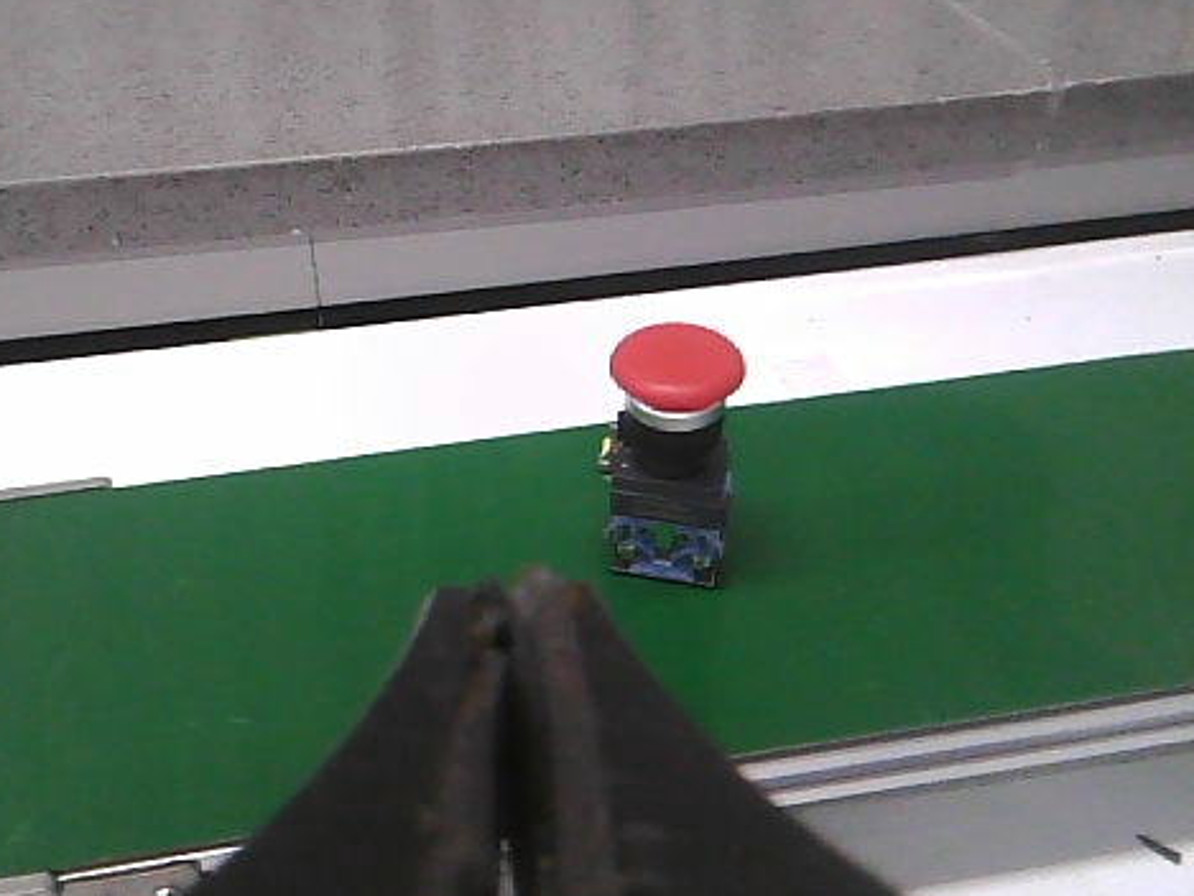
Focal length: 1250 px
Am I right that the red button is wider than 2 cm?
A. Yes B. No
A. Yes

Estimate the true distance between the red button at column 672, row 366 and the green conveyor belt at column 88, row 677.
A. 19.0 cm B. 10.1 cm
A. 19.0 cm

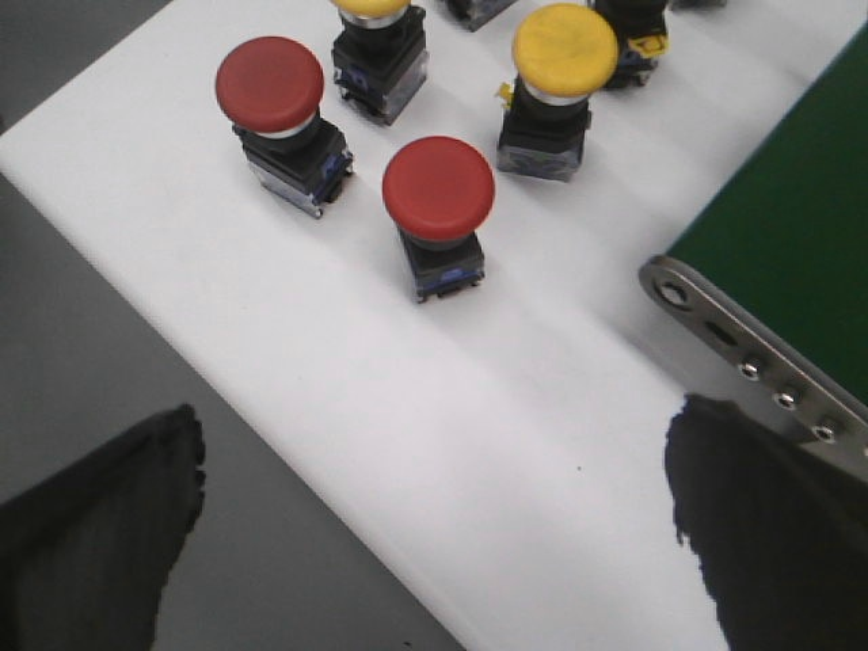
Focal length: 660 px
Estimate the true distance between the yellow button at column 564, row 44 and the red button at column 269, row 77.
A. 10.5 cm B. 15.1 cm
A. 10.5 cm

